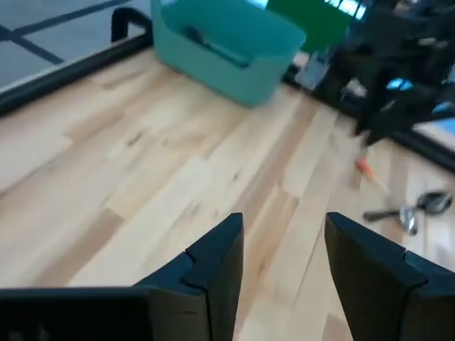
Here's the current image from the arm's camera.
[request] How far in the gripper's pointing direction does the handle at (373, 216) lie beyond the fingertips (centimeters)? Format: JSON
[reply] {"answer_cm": 35.4}
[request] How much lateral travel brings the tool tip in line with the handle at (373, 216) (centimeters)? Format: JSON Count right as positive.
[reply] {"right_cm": 17.9}
